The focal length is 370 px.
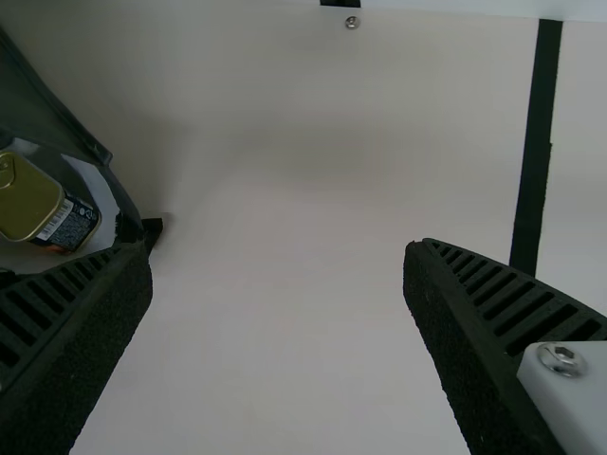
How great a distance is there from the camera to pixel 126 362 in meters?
0.301

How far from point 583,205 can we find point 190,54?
1.219 ft

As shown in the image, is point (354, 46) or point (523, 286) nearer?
point (523, 286)

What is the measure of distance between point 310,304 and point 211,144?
171 mm

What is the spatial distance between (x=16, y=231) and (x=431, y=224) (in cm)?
32.5

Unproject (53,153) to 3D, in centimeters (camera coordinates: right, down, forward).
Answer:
(-23.9, -7.1, 35.2)

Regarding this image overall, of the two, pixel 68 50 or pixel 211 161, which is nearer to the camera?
pixel 211 161

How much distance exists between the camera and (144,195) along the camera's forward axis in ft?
1.112

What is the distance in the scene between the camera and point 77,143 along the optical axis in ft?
0.802

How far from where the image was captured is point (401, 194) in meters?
0.299

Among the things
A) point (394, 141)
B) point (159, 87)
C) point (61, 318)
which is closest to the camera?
point (61, 318)

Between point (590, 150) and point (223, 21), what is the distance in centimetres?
34.9

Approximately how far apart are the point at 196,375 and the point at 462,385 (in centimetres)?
25.7

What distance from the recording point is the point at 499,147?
29.5cm

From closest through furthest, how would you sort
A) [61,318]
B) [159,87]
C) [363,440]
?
[61,318], [363,440], [159,87]

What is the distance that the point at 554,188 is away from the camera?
28.0 cm

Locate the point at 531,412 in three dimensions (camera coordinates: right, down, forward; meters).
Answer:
(0.035, 0.029, 0.057)

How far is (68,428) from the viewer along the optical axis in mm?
71

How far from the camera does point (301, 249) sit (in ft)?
0.988

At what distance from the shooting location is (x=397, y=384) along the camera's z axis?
264mm

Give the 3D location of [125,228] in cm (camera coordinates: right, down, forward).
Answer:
(-15.0, 0.2, 31.3)

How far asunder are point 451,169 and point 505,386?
0.260 metres

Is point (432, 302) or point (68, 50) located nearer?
point (432, 302)
